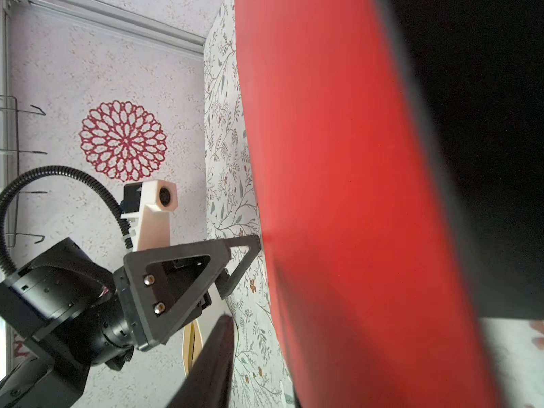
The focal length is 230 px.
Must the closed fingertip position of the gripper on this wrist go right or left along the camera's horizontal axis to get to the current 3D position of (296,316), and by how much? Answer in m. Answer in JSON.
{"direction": "right", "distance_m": 0.029}

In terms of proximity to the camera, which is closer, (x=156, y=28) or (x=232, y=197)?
(x=232, y=197)

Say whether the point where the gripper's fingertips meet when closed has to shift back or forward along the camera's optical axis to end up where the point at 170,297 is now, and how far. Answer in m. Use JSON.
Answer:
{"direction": "forward", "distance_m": 0.076}

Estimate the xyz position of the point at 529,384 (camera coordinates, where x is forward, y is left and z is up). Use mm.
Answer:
(104, -110, -72)

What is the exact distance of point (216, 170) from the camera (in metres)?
0.457

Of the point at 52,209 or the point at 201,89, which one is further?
the point at 201,89

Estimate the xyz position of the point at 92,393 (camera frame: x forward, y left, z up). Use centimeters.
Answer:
(48.0, 38.6, -38.1)

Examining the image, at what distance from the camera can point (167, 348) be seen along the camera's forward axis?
557mm

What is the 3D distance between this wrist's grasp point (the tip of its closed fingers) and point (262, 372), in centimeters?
27.1

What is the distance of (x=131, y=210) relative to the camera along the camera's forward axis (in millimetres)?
220

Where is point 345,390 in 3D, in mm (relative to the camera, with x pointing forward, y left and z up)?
(161, -50, -119)

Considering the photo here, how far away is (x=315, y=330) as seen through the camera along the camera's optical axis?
0.621 ft

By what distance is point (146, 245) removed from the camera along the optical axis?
0.682 ft

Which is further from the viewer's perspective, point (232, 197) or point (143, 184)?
point (232, 197)

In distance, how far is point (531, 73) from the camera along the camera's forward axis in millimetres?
85

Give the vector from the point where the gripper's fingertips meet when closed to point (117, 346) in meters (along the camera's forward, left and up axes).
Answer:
(0.093, 0.125, -0.064)

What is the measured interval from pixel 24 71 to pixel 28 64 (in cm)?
1.5

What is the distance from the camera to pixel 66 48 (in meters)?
0.438

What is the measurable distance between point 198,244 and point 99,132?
465 mm

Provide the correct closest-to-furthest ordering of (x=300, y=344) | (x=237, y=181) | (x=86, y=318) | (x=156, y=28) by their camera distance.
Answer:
(x=300, y=344), (x=86, y=318), (x=237, y=181), (x=156, y=28)

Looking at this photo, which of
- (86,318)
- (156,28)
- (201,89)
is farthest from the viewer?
(201,89)

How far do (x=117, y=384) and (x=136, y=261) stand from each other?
1.768 feet

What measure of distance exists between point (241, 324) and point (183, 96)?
510 millimetres

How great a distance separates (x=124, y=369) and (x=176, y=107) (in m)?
0.587

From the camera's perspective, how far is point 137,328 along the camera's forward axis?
162 mm

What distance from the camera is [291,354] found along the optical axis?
23.1 centimetres

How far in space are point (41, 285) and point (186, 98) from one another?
49.3cm
